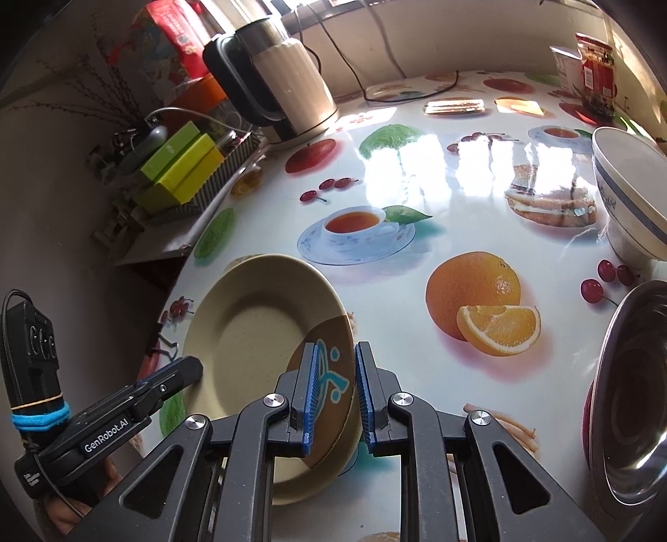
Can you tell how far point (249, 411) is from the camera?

Estimated at 0.073 metres.

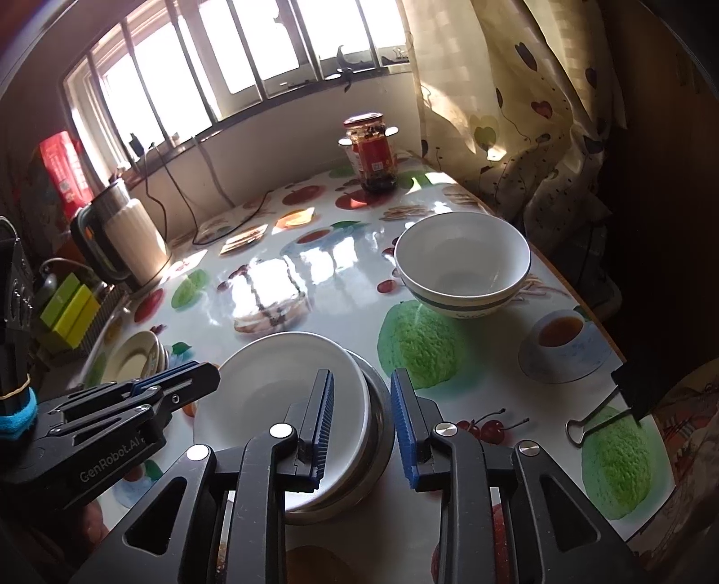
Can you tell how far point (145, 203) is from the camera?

Estimated at 0.565 metres.

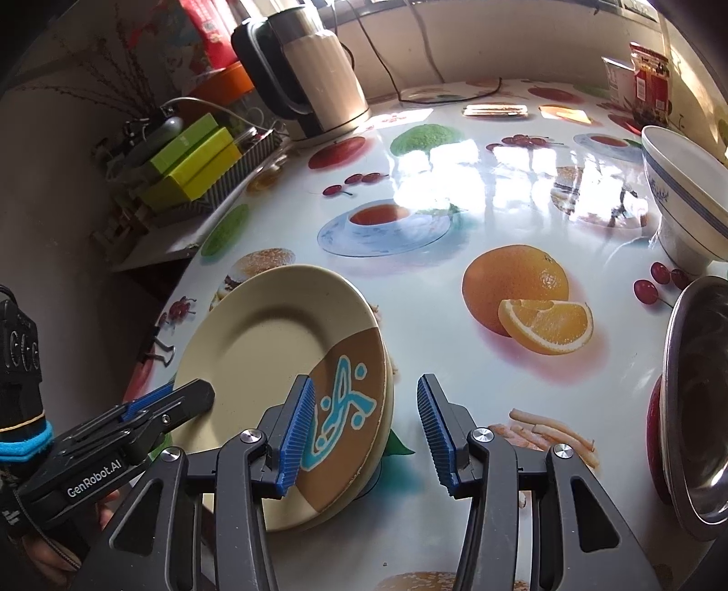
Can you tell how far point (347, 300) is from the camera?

Estimated at 0.133 metres.

